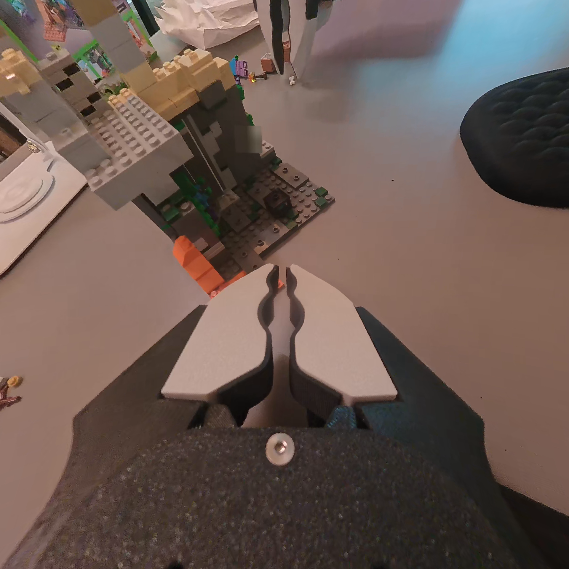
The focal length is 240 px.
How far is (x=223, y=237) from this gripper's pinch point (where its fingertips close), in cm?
8.6

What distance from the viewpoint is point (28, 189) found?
0.971 feet

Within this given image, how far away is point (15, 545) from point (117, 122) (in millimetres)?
247

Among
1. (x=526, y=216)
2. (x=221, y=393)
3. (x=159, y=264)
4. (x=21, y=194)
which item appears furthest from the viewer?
(x=21, y=194)

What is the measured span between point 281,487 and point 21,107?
0.166 meters

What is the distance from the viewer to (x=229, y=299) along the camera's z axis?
98 mm

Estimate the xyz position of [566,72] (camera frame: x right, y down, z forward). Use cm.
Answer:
(21.4, -16.1, 18.1)

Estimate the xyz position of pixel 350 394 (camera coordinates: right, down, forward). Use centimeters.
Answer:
(1.8, 2.9, 6.3)

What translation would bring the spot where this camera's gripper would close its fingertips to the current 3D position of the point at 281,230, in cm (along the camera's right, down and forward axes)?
(-0.1, -3.4, 4.8)

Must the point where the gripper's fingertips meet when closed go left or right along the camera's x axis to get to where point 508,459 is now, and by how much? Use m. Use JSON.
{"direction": "right", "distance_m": 0.106}

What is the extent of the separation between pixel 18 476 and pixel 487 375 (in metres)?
0.292

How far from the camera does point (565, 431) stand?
11.1 centimetres

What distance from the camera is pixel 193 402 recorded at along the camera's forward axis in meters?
0.062

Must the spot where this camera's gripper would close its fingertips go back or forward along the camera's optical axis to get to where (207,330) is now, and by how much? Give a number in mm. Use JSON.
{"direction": "back", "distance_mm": 61}

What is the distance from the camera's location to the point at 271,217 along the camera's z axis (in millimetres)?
204

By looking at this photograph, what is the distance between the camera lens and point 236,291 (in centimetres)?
10.2

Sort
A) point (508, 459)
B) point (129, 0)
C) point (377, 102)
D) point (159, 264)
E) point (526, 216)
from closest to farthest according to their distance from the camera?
point (508, 459)
point (526, 216)
point (159, 264)
point (377, 102)
point (129, 0)

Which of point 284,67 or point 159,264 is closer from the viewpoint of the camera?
point 159,264

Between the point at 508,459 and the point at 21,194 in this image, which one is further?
the point at 21,194

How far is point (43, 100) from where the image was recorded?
0.103 meters

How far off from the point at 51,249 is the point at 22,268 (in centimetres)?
3.3

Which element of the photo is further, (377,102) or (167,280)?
(377,102)

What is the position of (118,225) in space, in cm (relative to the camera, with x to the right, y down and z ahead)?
(-17.2, -6.1, 24.7)

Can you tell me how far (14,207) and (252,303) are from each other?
1.231ft

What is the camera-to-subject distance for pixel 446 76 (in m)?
0.242

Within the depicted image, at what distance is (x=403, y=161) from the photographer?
204 mm

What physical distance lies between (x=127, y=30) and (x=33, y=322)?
23.4 cm
